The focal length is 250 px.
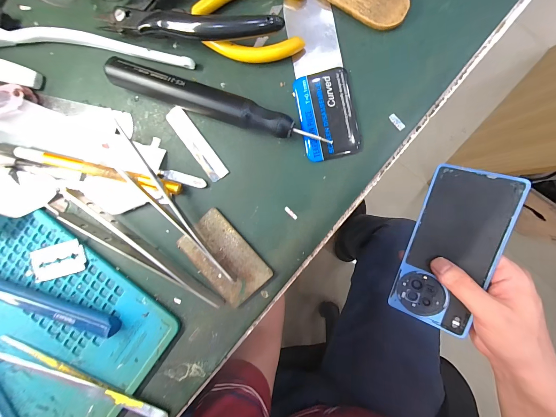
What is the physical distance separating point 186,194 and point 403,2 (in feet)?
0.587

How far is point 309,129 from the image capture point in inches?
6.24

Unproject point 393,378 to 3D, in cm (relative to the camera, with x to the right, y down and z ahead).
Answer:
(18.7, 27.4, 39.9)

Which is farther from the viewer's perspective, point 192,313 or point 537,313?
point 537,313

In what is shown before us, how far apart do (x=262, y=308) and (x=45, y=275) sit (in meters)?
0.160

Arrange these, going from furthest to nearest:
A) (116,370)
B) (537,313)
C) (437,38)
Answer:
(537,313), (116,370), (437,38)

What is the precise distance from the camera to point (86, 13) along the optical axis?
16.8 cm

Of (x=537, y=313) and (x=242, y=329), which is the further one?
(x=537, y=313)

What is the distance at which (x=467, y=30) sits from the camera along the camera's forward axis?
0.148 meters

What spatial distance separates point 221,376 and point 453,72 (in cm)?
34.1

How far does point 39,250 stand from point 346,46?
25.2 centimetres

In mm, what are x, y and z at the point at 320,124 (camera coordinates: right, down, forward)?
(27, -54, 158)

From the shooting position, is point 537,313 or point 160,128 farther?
point 537,313

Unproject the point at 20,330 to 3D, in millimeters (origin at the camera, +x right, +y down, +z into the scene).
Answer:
(-190, 90, 183)

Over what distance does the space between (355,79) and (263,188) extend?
0.090 metres

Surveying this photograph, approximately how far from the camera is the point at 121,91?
0.170 metres

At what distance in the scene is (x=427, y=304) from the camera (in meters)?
0.259

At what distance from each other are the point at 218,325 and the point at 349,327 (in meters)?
0.330

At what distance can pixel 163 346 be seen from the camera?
0.172 m

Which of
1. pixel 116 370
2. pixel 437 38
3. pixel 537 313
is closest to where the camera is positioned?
pixel 437 38

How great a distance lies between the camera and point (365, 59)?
15.5 cm

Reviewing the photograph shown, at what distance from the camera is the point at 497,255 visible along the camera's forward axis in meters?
0.229

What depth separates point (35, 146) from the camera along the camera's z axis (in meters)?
0.170
